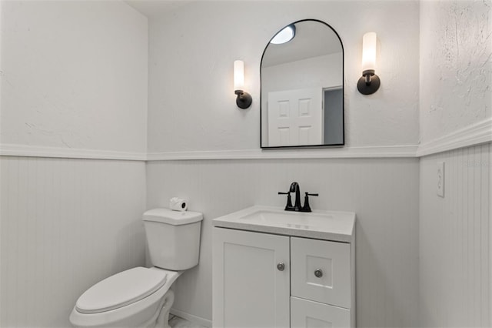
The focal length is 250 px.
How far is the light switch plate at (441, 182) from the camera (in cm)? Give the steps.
Edge pixels: (441, 162), (441, 197)
Physical size ≈ 12.3 cm
Size in pixels = 197 − 162 = 35 px
Depth = focal length × physical size ÷ size in pixels = 250 × 12.3 ÷ 35 = 87.9 cm
